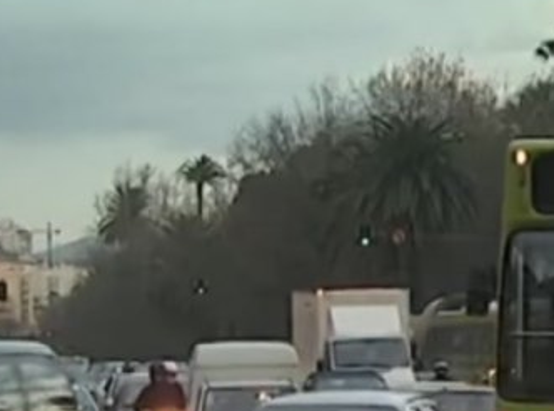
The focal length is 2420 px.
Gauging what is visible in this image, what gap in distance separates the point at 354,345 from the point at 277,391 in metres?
18.7

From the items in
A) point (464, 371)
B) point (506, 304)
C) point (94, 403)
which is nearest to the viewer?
point (506, 304)

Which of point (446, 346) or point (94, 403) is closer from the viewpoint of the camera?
point (94, 403)

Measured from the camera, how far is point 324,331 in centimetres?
5333

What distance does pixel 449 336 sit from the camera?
51.6 meters

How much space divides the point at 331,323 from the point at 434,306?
20.6 ft

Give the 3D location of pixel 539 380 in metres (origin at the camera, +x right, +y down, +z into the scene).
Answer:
(1.65, 1.09, 15.12)

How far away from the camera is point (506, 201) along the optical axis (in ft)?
50.7

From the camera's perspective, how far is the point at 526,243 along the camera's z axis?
602 inches

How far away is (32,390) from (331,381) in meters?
22.8

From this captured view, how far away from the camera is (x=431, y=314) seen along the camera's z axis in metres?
55.3

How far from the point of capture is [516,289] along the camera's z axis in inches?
599

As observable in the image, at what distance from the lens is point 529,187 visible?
15398mm

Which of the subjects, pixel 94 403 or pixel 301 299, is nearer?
pixel 94 403

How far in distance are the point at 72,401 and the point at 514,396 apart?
4.70 m

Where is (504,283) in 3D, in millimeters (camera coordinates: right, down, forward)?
(1440, 490, 15262)

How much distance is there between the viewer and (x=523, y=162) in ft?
50.5

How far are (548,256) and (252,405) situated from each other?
1706cm

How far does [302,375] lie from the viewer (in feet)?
146

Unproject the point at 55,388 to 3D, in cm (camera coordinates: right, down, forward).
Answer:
(-168, 139, 1837)

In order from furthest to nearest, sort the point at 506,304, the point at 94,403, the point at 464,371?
the point at 464,371 → the point at 94,403 → the point at 506,304

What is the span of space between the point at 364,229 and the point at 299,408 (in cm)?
6010
